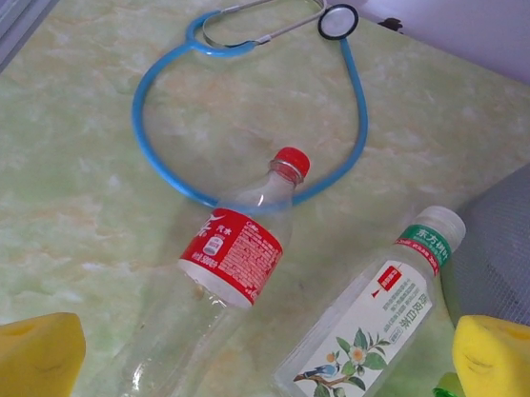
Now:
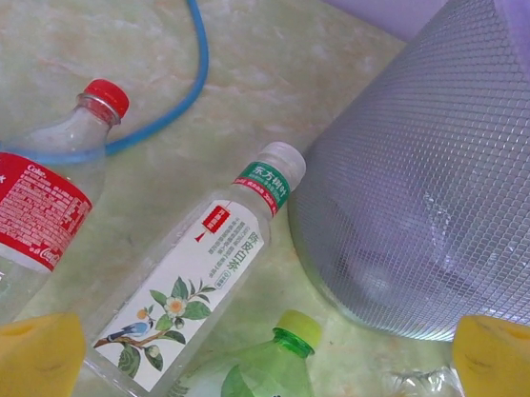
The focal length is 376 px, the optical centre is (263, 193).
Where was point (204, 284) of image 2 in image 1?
[380, 337]
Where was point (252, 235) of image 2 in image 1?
[421, 296]
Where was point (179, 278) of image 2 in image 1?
[360, 329]
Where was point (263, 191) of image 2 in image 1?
[428, 254]
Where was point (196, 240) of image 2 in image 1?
[373, 296]
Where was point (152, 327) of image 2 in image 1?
[338, 370]
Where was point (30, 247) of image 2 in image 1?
[246, 288]
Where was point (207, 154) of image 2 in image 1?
[366, 211]
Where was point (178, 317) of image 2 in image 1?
[360, 365]
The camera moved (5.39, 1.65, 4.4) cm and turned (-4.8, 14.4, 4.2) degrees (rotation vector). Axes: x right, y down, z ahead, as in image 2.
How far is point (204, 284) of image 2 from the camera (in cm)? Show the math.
Match in image 1: (380, 337)
Lens distortion: small
With the camera's turn undone = (380, 337) rotated by (4.8, -14.4, -4.2) degrees = (289, 291)
Shift in x = 289 - 204 = 85 px
Pixels from centre = 289 - 263 = 26 px
Depth = (focal length · move right - pixels from centre · move ahead) / shift = (376 · 5.39 - 26 · 4.4) / 85 = (2026.64 - 114.4) / 85 = 1912.24 / 85 = 22.5 cm
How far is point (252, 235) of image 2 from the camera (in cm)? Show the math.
Match in image 1: (421, 296)
Lens distortion: small
With the camera's turn undone = (421, 296) rotated by (4.8, -14.4, -4.2) degrees = (322, 249)
Shift in x = 322 - 252 = 70 px
Pixels from centre = 322 - 263 = 59 px
Depth = (focal length · move right - pixels from centre · move ahead) / shift = (376 · 5.39 - 59 · 4.4) / 70 = (2026.64 - 259.6) / 70 = 1767.04 / 70 = 25.2 cm
